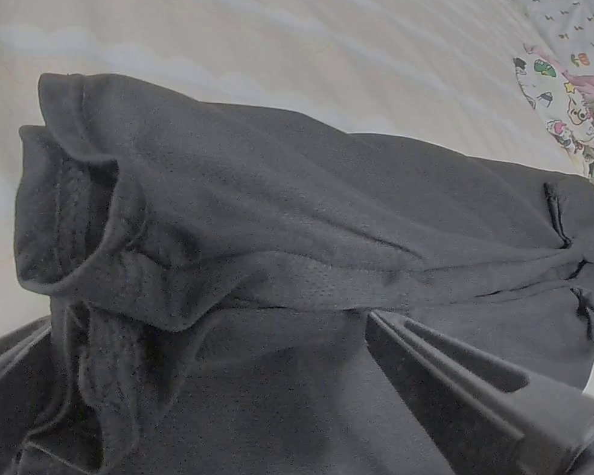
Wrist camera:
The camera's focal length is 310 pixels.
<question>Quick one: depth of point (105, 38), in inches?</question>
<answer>4.1</answer>
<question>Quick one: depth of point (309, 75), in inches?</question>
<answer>6.5</answer>
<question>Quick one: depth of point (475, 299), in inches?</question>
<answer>6.8</answer>
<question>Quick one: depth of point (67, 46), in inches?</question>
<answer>3.7</answer>
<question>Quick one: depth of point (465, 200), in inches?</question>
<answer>7.1</answer>
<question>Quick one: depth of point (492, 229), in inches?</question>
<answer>7.4</answer>
